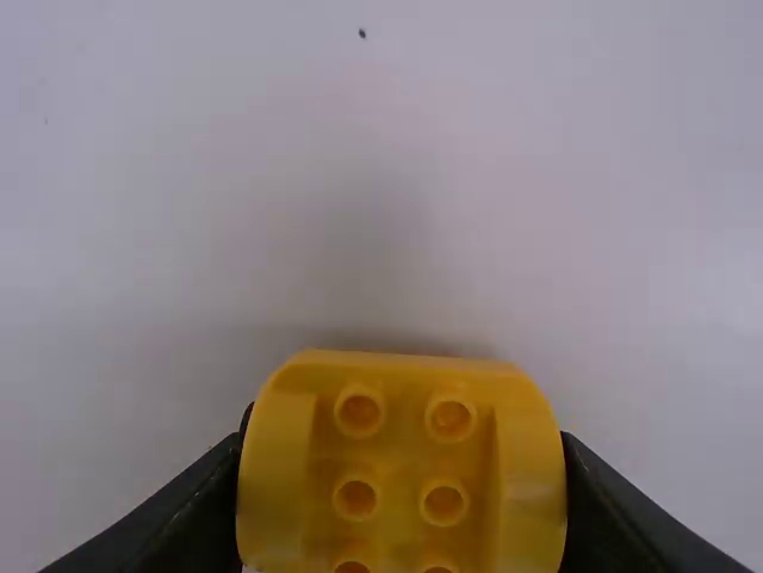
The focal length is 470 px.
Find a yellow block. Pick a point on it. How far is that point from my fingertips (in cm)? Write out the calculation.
Where the fingertips would meet: pixel (394, 460), depth: about 9.5 cm
Yellow block: pixel (388, 464), depth: about 8.0 cm
Ahead = object depth - fingertip depth = 8.0 - 9.5 = -1.5 cm
Right of the fingertips: about -0.1 cm
Down from the fingertips: about -0.5 cm
Total distance = sqrt(ahead^2 + right^2 + down^2) = sqrt((-1.5)^2 + (-0.1)^2 + (-0.5)^2) = 1.6 cm
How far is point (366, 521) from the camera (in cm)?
6.1
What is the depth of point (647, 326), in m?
0.109
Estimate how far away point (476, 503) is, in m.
0.080
